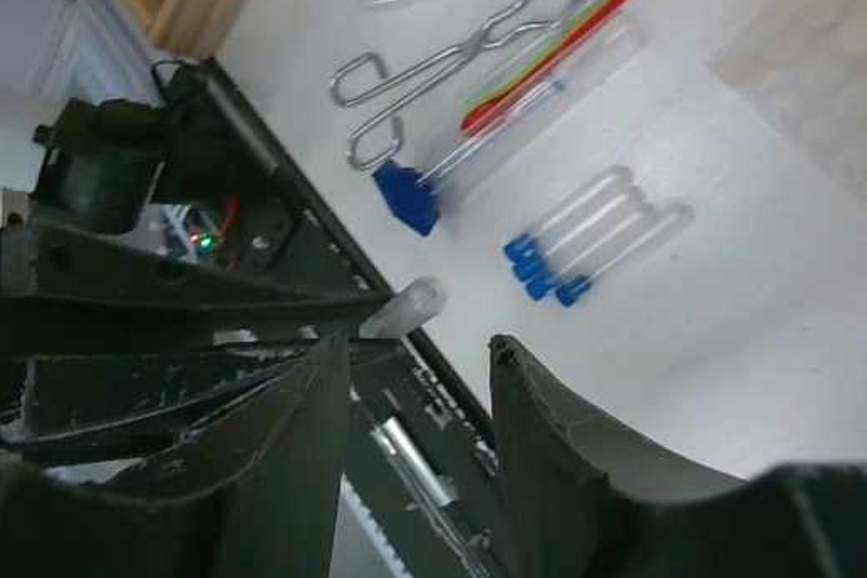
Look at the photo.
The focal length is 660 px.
how far ahead of the gripper tips is the blue cap near (579, 287) along its axis
No need to be exact. -> 146 mm
Should the hand be moved left or right to match up with the blue cap near (579, 287)? -> right
